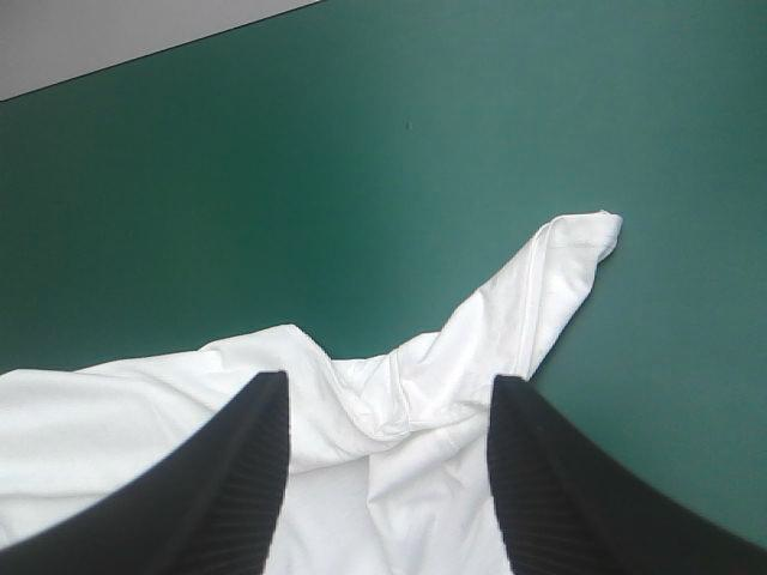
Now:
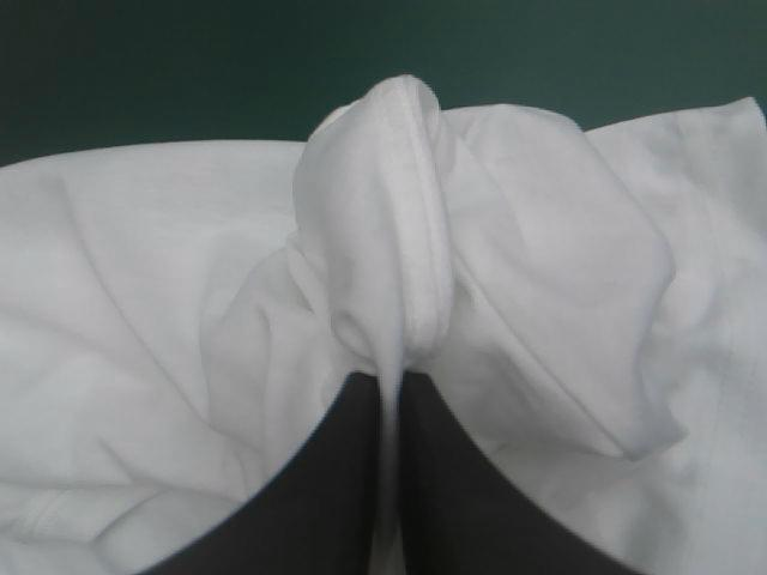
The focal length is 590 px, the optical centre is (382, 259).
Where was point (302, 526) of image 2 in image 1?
on the gripper
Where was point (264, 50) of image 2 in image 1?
[280, 127]
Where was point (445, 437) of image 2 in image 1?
on the gripper
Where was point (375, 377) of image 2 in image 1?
on the gripper
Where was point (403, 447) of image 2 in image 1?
on the gripper
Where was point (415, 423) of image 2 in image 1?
on the gripper
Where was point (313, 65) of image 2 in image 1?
[303, 130]
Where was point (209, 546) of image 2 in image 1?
on the gripper
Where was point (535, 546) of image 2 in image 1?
on the gripper
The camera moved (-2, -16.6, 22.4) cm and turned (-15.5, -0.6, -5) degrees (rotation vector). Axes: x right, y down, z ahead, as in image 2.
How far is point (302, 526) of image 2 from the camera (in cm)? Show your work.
In image 1: it moves with the camera, so can't triangulate
Depth ≈ 6.8 cm
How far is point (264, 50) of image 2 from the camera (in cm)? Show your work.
In image 1: (280, 127)
Lens distortion: small
Without the rotation = (280, 127) rotated by (15.5, 0.6, 5) degrees = (296, -65)
Disparity in y = -65 - 50 = -115 px
Pixels from centre = -65 - 259 = -324 px
Depth = (focal length × move down - pixels from centre × move ahead) / disparity = (590 × (-16.6) - (-324) × 22.4) / (-115) = (-9794 - (-7257.6)) / (-115) = -2536.4 / (-115) = 22.1 cm
